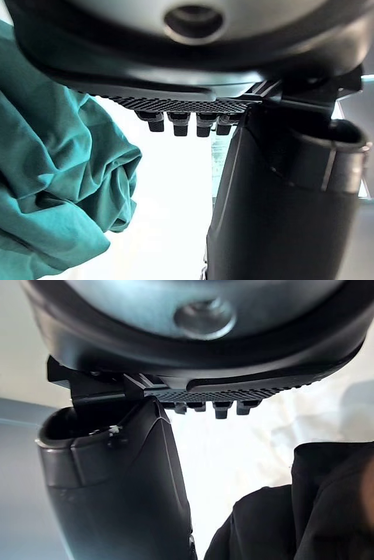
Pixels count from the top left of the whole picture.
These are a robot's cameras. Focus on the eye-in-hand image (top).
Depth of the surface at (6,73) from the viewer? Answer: 12.2 cm.
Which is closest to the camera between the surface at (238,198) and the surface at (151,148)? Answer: The surface at (238,198).
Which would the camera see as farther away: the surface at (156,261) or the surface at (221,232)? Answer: The surface at (156,261).
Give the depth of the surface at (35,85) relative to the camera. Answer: 12.9 cm.
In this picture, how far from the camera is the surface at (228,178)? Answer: 6.9 cm.
